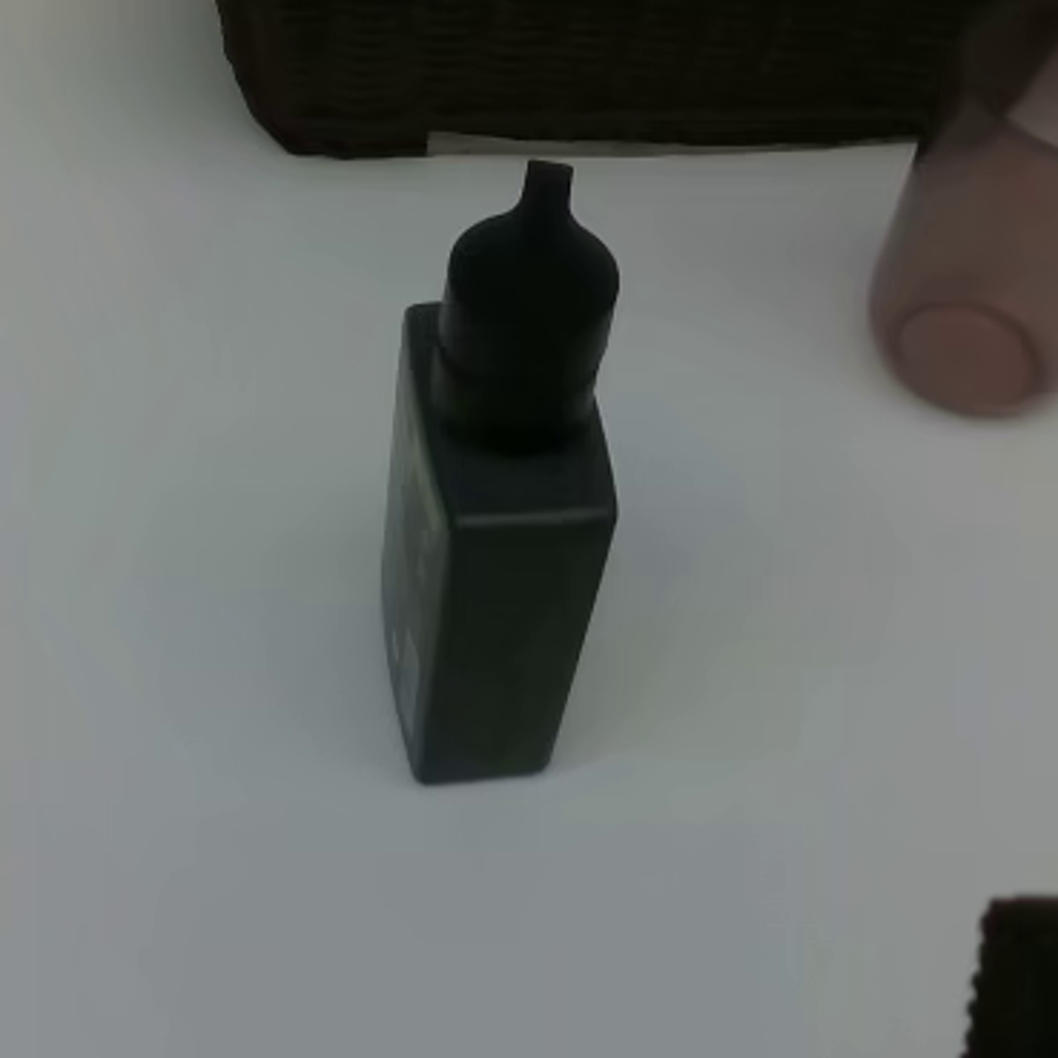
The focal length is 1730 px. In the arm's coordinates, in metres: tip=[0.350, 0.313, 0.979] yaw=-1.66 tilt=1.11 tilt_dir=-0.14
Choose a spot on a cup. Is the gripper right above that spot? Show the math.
Cup: pixel (1045, 202)
Where the gripper would land: below the picture
Offset right in the picture ≈ 0.172 m
Offset up in the picture ≈ 0.280 m
Picture right, in the arm's axes = (cos(yaw), sin(yaw)) = (cos(-1.66), sin(-1.66)) = (-0.089, -0.996)
Picture up, in the arm's axes = (-sin(yaw), cos(yaw)) = (0.996, -0.089)
Move = offset right * picture right + offset up * picture up = 0.172 * (-0.089, -0.996) + 0.280 * (0.996, -0.089) = (0.264, -0.196) m
Goal = tip + move = (0.350, 0.313) + (0.264, -0.196) = (0.614, 0.117) m
Length of the move = sqrt(0.264^2 + (-0.196)^2) = 0.329 m
Lined up (within 0.02 m)? 0.329 >= 0.02, so no
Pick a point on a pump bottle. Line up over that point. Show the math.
Pump bottle: pixel (500, 517)
Where the gripper would land: below the picture
Offset right in the picture ≈ 0.031 m
Offset up in the picture ≈ 0.159 m
Picture right, in the arm's axes = (cos(yaw), sin(yaw)) = (cos(-1.66), sin(-1.66)) = (-0.089, -0.996)
Picture up, in the arm's axes = (-sin(yaw), cos(yaw)) = (0.996, -0.089)
Move = offset right * picture right + offset up * picture up = 0.031 * (-0.089, -0.996) + 0.159 * (0.996, -0.089) = (0.156, -0.045) m
Goal = tip + move = (0.350, 0.313) + (0.156, -0.045) = (0.506, 0.268) m
Length of the move = sqrt(0.156^2 + (-0.045)^2) = 0.162 m
Already lined up (within 0.02 m)? 0.162 >= 0.02, so no
